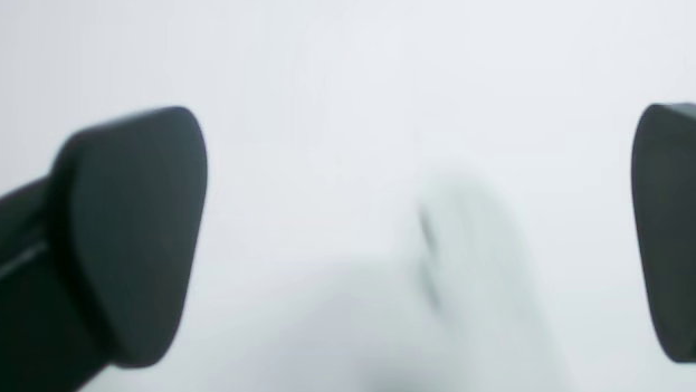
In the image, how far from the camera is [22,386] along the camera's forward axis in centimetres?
7.2

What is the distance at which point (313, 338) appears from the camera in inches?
5.88

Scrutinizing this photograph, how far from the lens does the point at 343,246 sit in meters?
0.159

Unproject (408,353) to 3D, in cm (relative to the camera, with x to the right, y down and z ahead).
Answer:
(1.5, 3.7, 14.2)

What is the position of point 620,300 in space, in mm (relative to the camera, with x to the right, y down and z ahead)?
(64, 25, 135)

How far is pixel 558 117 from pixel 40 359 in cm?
13.3

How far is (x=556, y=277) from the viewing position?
0.141 meters

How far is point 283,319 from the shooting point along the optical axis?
0.153m

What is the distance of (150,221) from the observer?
0.089 meters

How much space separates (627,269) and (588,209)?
0.018 metres

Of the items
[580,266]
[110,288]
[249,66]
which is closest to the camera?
[110,288]

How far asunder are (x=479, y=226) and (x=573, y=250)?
0.079 feet

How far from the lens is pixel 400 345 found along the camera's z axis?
0.143 metres

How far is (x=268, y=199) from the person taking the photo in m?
0.171

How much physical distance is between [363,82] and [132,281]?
4.44 inches

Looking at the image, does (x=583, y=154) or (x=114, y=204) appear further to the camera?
(x=583, y=154)

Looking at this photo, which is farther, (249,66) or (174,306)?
(249,66)

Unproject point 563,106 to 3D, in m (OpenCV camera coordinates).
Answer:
(0.060, -0.025, 0.162)

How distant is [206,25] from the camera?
0.210m

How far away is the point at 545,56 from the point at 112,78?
13.8cm

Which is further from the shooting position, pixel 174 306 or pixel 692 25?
pixel 692 25

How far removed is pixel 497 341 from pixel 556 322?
15 millimetres

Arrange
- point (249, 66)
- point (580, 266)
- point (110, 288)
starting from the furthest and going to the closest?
1. point (249, 66)
2. point (580, 266)
3. point (110, 288)
